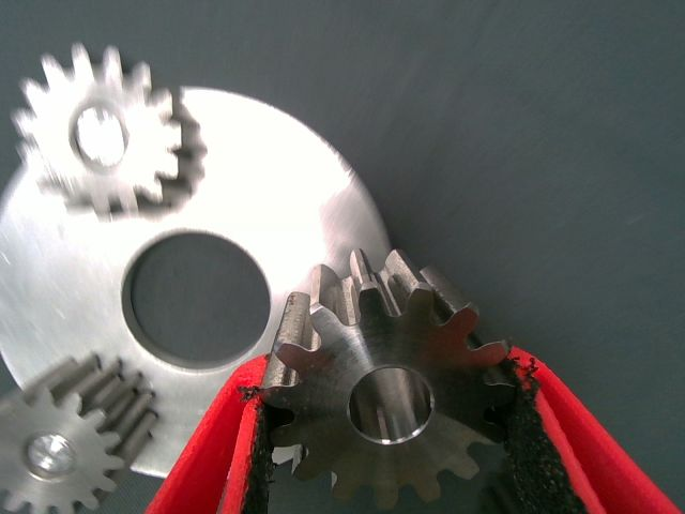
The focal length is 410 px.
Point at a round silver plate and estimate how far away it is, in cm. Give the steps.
Position in the image: (276, 193)
Edges: (41, 371), (298, 122)
Span in pixels = √((298 - 41)² + (371 - 122)²) = 358 px
Real span ≈ 12.3 cm
Depth = focal length · real span / span in pixels = 410 · 12.3 / 358 = 14.1 cm
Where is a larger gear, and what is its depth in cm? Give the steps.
Position in the image: (365, 347)
Edges: (274, 348), (491, 407)
Span in pixels = √((491 - 274)² + (407 - 348)²) = 225 px
Real span ≈ 4.3 cm
Depth = focal length · real span / span in pixels = 410 · 4.3 / 225 = 7.8 cm
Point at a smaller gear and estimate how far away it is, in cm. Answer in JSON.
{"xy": [101, 134], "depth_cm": 10.8}
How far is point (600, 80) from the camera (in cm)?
15.1
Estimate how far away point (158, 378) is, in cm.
14.6
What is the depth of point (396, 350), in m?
0.074
